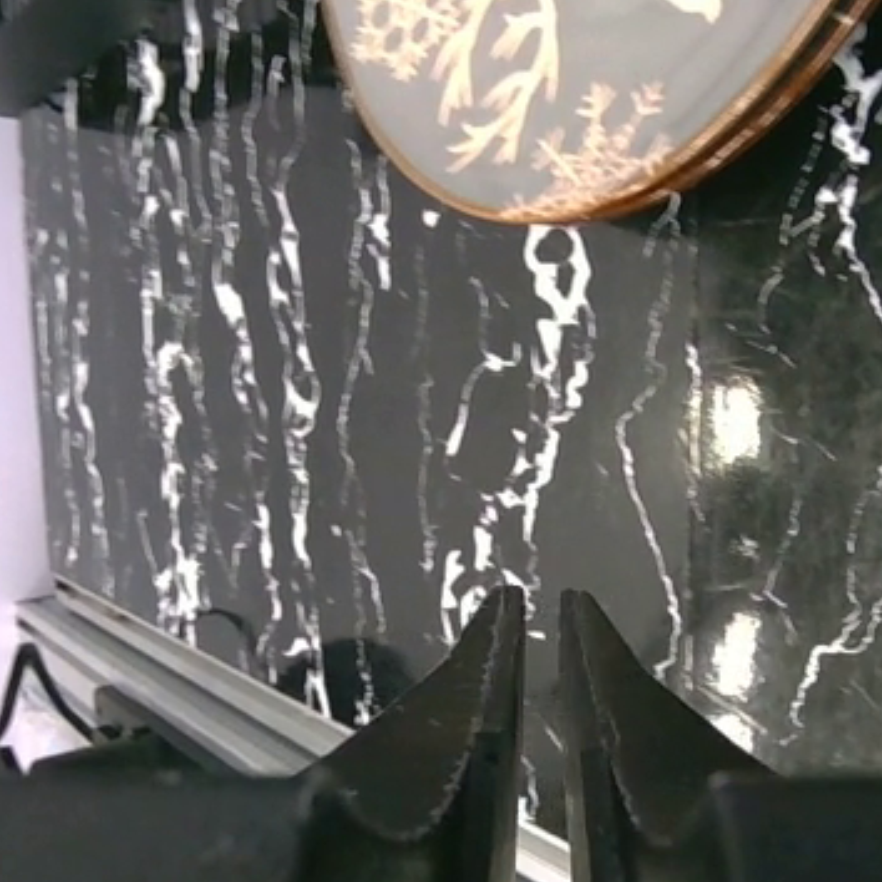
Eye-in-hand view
The left-right offset of the brown deer plate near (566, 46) with respect to the end effector is 6 millimeters right.
Looking down the gripper's axis, the fingertips are behind the brown deer plate by 158 millimeters.
